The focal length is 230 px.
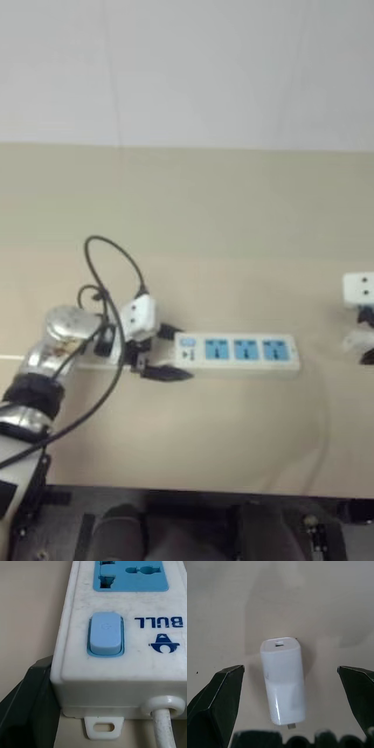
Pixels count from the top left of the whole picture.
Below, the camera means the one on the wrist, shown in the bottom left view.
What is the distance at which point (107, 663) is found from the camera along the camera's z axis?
0.250ft

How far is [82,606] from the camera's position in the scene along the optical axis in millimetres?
92

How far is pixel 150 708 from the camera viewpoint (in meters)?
0.08

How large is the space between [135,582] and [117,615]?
0.02 m

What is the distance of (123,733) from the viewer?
0.09 meters

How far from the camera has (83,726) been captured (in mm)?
96

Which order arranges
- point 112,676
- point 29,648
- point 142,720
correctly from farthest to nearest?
point 29,648, point 142,720, point 112,676

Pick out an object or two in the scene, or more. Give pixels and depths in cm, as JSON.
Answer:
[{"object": "glossy power strip", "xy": [134, 606], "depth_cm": 9.0}]

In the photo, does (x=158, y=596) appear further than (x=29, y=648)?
No

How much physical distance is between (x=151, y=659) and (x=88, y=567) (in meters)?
0.06

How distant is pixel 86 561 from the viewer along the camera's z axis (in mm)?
111

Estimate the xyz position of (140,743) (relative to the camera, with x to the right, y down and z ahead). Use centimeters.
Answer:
(1.9, 3.6, 9.2)

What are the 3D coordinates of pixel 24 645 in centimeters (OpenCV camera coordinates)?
(-3.7, -0.5, 12.5)

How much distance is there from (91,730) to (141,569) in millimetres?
75

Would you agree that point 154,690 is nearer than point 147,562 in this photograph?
Yes

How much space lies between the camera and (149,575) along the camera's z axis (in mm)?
100

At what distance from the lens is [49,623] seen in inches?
5.28

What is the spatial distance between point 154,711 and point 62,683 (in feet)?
0.11
